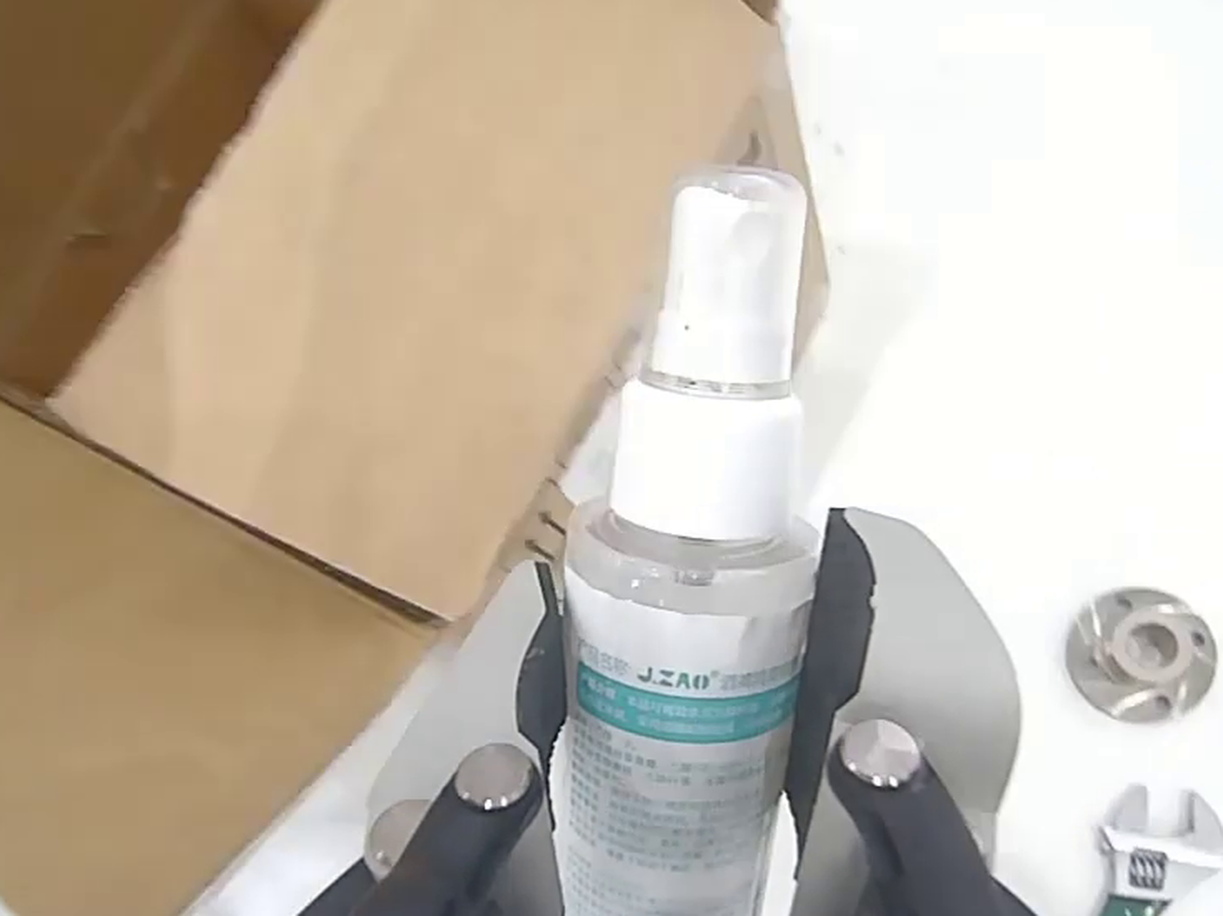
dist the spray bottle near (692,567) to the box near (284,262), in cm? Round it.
Estimated: 19 centimetres.

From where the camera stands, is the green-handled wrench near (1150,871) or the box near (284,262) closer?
Looks like the box.

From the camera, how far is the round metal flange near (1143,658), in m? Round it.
Maybe 0.32 metres.

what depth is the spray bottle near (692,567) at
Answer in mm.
Somewhere near 107 millimetres.

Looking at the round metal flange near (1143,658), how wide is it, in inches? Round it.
Approximately 2 inches.

